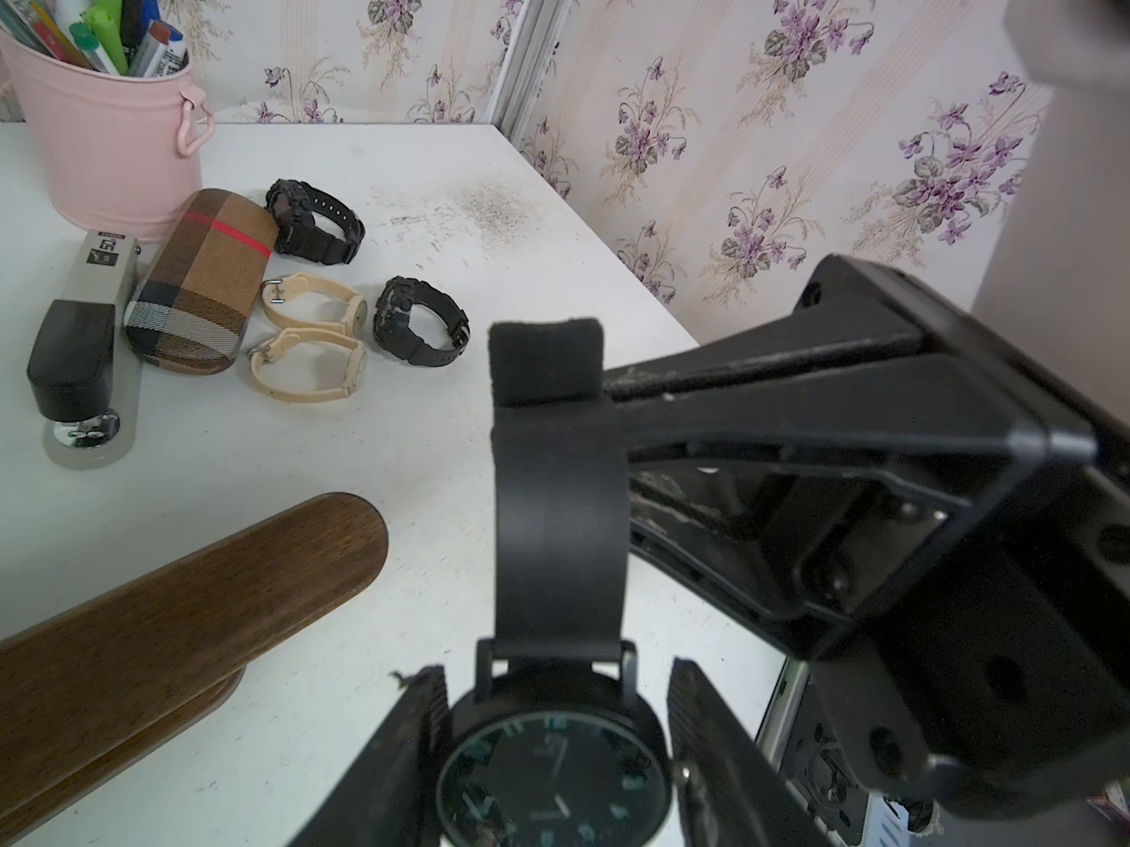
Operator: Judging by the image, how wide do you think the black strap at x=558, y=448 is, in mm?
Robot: 20 mm wide.
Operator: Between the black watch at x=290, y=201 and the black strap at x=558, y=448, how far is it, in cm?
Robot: Roughly 41.2 cm in a straight line.
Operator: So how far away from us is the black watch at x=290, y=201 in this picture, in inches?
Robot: 15.0 in or so.
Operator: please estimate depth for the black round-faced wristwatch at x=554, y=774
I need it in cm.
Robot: I'd say 7.6 cm.
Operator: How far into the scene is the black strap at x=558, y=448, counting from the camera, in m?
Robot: Somewhere near 0.074 m.
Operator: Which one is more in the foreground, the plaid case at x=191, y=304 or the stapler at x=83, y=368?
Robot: The stapler, I think.
